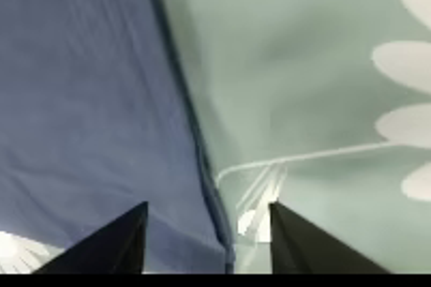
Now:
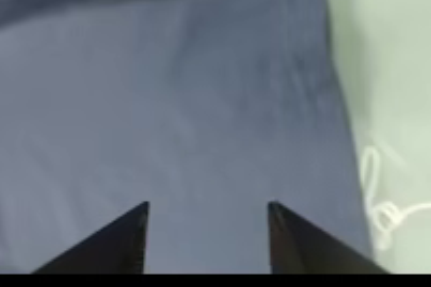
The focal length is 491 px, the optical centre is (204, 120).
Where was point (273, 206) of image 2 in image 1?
on the gripper
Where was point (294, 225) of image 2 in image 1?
on the gripper
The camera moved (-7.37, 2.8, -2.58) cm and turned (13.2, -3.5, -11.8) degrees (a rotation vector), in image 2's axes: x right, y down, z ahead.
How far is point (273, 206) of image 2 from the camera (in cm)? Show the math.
Same point in image 1: it moves with the camera, so can't triangulate
Estimated depth ≈ 19.0 cm
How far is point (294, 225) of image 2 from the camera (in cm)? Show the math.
Same point in image 1: it moves with the camera, so can't triangulate
Estimated depth ≈ 16.7 cm
